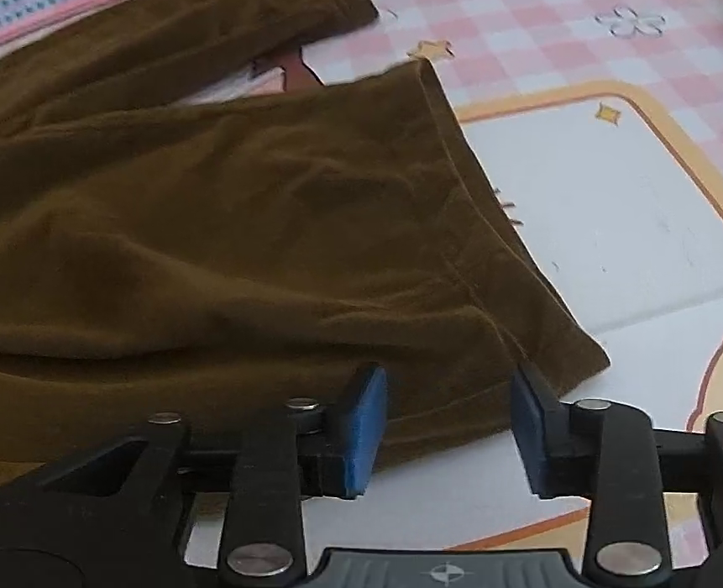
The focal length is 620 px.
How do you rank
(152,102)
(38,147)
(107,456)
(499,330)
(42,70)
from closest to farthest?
(107,456)
(499,330)
(38,147)
(152,102)
(42,70)

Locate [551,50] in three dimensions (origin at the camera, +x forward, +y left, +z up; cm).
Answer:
(31.4, -10.2, 13.3)

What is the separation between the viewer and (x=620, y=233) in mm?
223

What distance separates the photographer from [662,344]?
0.19m

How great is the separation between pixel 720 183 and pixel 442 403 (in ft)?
0.51

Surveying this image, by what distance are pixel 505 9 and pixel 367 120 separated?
0.500ft

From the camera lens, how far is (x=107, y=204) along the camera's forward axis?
10.68 inches

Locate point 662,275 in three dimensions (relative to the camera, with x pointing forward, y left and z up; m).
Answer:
(0.207, -0.108, 0.005)

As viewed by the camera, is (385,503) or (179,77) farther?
(179,77)

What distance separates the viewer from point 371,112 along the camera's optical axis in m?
0.28

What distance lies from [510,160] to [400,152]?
0.05m

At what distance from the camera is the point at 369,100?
0.28 meters

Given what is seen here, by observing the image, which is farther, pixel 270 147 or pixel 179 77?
pixel 179 77

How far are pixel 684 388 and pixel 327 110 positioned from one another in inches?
7.87

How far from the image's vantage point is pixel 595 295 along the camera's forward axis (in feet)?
0.68

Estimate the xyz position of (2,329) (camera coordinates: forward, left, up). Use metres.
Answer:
(0.220, 0.144, -0.017)

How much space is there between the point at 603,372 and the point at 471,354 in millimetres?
43

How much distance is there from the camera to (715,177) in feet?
0.76

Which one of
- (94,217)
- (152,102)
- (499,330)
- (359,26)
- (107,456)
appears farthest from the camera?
(359,26)

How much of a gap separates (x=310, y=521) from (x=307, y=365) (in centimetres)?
5.0

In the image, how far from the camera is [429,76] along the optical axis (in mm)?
285

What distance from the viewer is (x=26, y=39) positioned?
47.6 cm

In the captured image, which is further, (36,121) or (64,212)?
(36,121)
